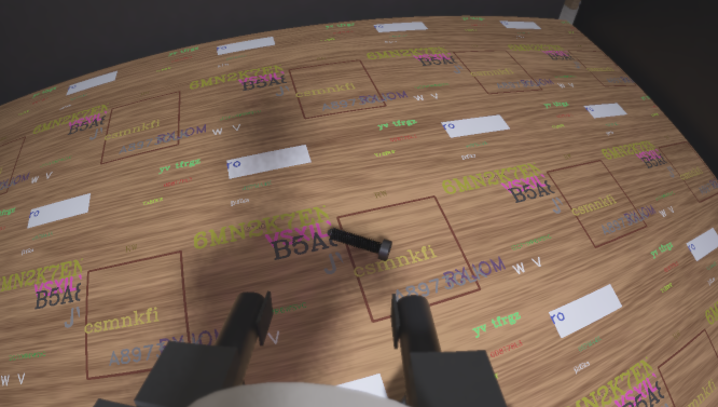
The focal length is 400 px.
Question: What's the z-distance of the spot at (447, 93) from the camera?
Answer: 41 centimetres.

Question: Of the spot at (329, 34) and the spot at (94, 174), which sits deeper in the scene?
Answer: The spot at (329, 34).

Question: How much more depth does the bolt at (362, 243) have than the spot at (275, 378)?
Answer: 5 centimetres.

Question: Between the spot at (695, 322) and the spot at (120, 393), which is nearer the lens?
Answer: The spot at (120, 393).

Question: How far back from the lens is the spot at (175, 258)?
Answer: 28 centimetres.

